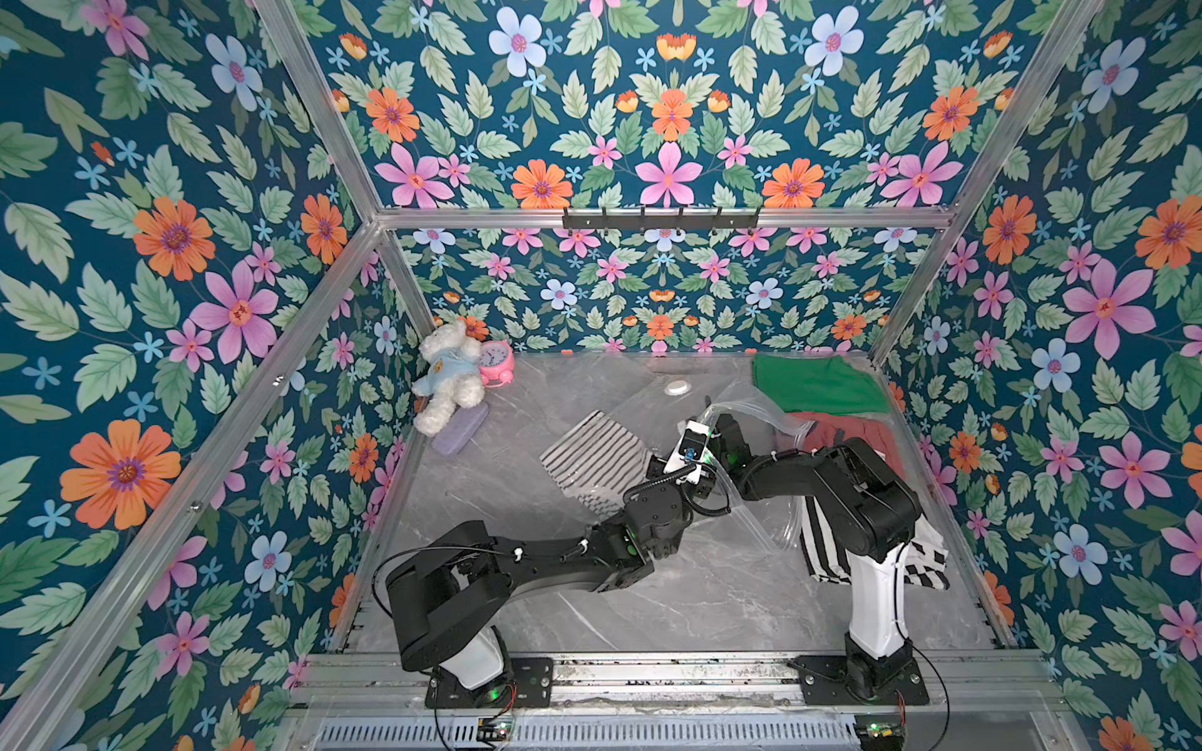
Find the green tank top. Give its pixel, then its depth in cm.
(804, 384), 115.8 cm
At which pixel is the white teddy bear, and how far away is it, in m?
(452, 377), 1.078 m
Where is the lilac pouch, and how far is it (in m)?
(463, 423), 1.045 m
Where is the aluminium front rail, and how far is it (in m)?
(385, 681), 0.767 m
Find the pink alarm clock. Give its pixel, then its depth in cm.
(497, 359), 118.8 cm
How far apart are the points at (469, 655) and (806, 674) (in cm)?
53.4
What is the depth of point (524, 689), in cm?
74.2
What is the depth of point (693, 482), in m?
0.67
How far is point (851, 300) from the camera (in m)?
1.14
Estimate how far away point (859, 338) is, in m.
1.23
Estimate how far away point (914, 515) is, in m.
0.56
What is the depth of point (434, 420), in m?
1.03
